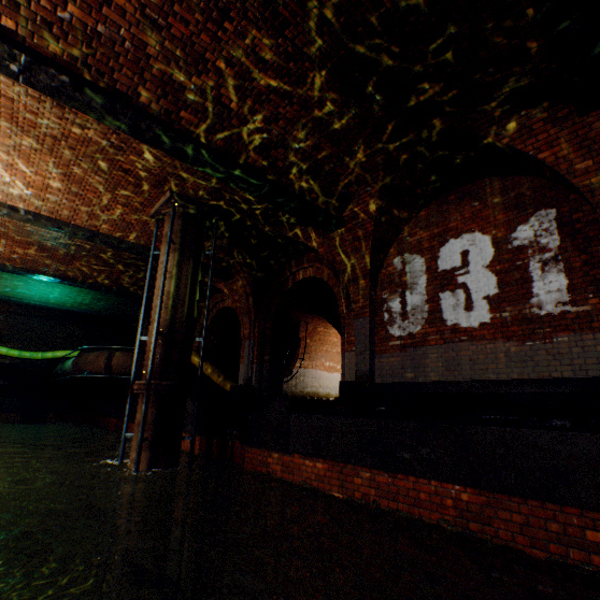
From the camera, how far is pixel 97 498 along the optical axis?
14673mm

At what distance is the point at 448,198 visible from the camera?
7.56 meters

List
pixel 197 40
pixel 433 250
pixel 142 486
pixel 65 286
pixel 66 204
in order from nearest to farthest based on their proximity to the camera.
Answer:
pixel 197 40, pixel 142 486, pixel 433 250, pixel 66 204, pixel 65 286

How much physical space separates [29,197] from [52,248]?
380cm

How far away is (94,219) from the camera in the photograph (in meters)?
8.95

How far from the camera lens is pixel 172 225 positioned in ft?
26.1

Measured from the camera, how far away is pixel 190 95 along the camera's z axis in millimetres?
5311

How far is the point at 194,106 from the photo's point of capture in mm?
5476

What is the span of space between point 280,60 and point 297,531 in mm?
7349

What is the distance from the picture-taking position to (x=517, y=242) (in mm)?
6267

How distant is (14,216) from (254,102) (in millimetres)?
6879

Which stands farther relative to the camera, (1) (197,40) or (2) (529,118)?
(2) (529,118)

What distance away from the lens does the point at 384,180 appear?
7.08m

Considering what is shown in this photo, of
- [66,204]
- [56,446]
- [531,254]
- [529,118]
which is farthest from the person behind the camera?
[56,446]

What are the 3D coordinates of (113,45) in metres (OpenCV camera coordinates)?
(-2.40, -3.27, 4.65)

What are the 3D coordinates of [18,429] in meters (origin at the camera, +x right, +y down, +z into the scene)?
(-13.77, 6.41, 16.90)

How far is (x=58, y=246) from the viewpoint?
11220mm

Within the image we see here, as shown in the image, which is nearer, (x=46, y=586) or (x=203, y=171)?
(x=203, y=171)

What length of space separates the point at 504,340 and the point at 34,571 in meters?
14.7

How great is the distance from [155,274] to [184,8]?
10193 mm

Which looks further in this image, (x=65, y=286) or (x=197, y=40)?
(x=65, y=286)

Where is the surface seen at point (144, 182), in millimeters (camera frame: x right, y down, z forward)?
(-3385, -2551, 7735)

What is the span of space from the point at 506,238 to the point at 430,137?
234 centimetres
